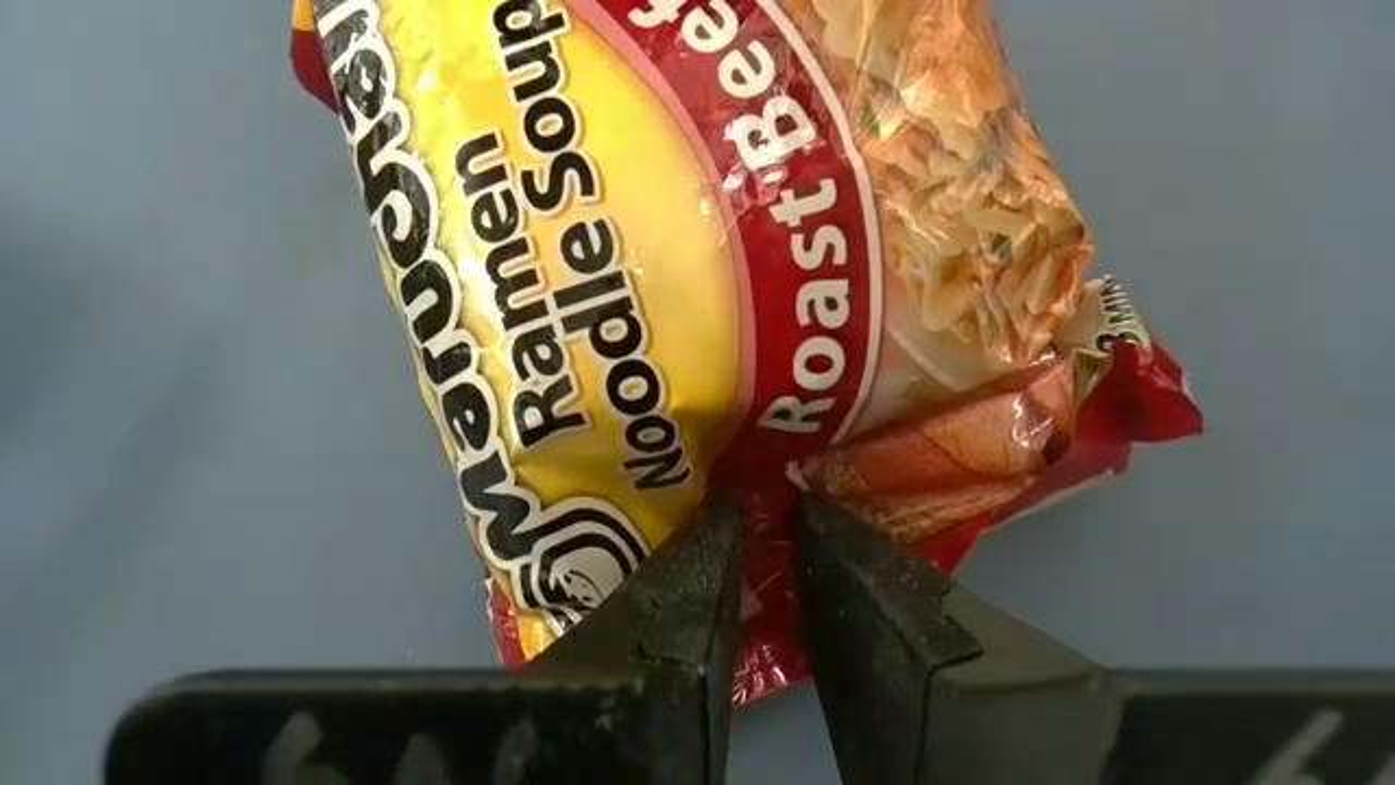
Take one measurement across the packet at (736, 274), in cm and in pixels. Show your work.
Physical span ≈ 8.7 cm
Edges: (422, 386), (1048, 164)
Span in the image = √((1048 - 422)² + (386 - 164)²) = 664 px
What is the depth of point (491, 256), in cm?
8.5
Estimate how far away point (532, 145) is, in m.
0.084
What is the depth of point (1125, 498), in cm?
11.4
